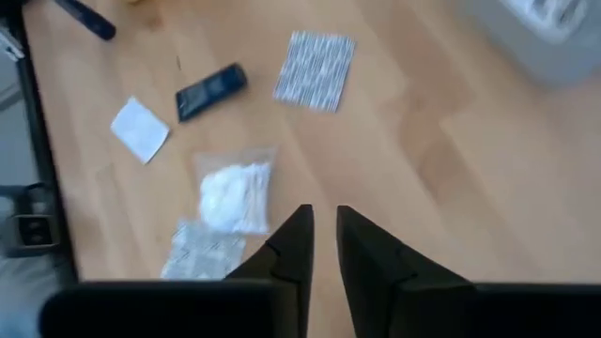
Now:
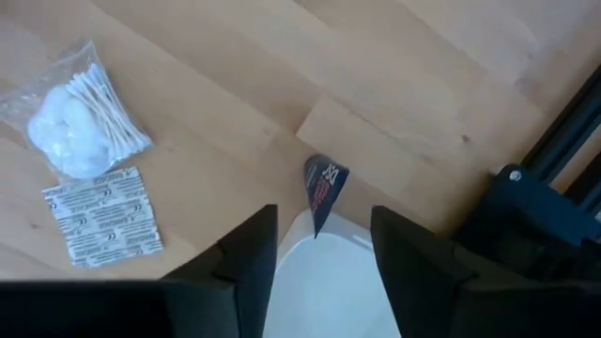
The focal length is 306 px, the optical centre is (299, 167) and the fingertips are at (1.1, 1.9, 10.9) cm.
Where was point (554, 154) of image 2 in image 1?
out of view
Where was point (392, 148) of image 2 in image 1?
out of view
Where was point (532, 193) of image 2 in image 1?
out of view
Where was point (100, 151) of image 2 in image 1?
[234, 219]
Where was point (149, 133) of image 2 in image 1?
[271, 226]
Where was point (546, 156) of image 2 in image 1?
out of view
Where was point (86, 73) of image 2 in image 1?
[260, 166]
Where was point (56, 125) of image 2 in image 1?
[222, 187]
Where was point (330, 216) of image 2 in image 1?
out of view
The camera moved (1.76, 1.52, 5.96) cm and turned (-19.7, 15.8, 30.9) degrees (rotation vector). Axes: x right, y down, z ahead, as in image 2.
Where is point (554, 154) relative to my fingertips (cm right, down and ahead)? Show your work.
Match in image 1: out of view, so can't triangulate
Estimated depth: about 26.4 cm
Right of the camera: about 22.3 cm
Down from the camera: about -1.2 cm
Offset = (right, down, depth) - fingertips = (22.3, -1.2, 26.4) - (1.1, 1.9, 10.9) = (21.2, -3.1, 15.5) cm
Between the fingers? no
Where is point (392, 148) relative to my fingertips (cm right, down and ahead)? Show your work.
Match in image 1: out of view, so can't triangulate
Estimated depth: about 27.7 cm
Right of the camera = (x - centre x) * depth / focal length = (392 - 299) * 27.7 / 306 = 8.4 cm
Down from the camera = (y - centre y) * depth / focal length = (148 - 167) * 27.7 / 306 = -1.7 cm
Offset = (right, down, depth) - fingertips = (8.4, -1.7, 27.7) - (1.1, 1.9, 10.9) = (7.3, -3.6, 16.8) cm
Between the fingers? no
